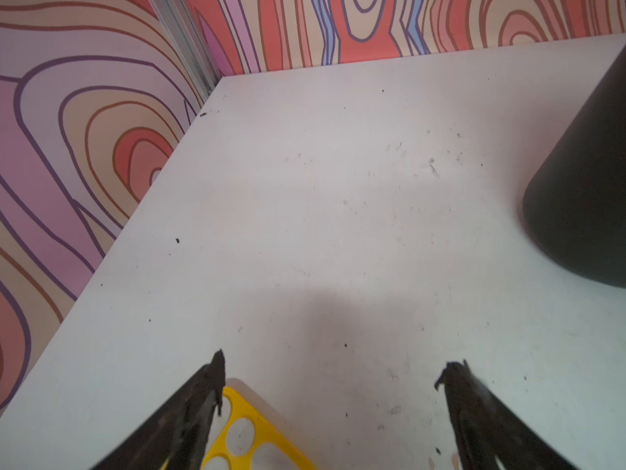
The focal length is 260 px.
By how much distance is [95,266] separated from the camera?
0.318 meters

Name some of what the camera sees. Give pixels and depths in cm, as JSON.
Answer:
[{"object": "yellow stencil", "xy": [245, 431], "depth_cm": 15.2}, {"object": "black vase", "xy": [619, 163], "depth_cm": 11.2}]

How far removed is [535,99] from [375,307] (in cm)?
27.0

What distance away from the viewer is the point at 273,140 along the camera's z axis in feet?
1.017

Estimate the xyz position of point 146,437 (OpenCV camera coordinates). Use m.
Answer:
(-0.041, 0.046, 0.068)

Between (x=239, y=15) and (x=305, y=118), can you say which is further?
(x=239, y=15)

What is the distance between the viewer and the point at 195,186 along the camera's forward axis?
0.966 ft

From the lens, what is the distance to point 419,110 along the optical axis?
11.24 inches

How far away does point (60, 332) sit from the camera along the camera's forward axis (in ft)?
0.750

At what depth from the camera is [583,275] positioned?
0.157 metres

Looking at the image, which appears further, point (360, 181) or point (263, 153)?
point (263, 153)

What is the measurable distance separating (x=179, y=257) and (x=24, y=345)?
16.1 cm

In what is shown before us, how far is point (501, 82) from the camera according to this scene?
281 mm

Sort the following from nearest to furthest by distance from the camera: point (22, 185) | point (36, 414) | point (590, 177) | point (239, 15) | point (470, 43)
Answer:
point (590, 177) → point (36, 414) → point (22, 185) → point (470, 43) → point (239, 15)

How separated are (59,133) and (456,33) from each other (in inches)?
19.20

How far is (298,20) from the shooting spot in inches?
14.92

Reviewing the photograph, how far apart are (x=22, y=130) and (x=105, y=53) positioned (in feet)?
0.425

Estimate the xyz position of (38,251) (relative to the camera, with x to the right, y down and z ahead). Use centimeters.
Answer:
(-26.0, 1.5, 26.7)
